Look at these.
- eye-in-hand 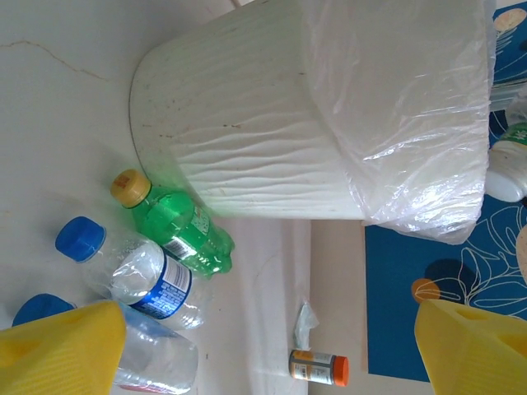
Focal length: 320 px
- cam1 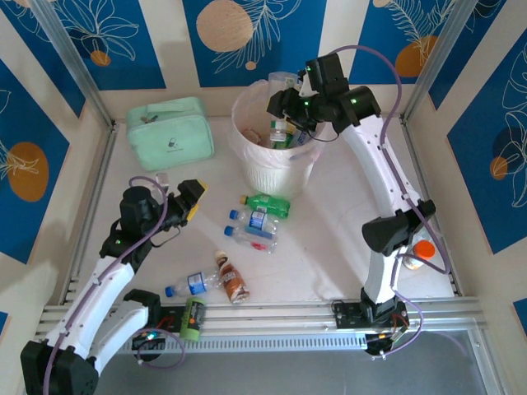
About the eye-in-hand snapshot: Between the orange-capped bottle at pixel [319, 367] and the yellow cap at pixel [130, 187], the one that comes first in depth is the yellow cap.
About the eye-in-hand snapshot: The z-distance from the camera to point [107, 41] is 306mm.
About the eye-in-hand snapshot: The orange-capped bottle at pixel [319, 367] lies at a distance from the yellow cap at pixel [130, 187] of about 528mm.
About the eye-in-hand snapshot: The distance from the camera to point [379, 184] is 233mm.
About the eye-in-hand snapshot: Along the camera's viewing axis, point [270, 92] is 246mm out.
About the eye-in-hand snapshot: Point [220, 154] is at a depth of 285mm.
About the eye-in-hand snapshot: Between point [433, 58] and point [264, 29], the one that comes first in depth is point [433, 58].
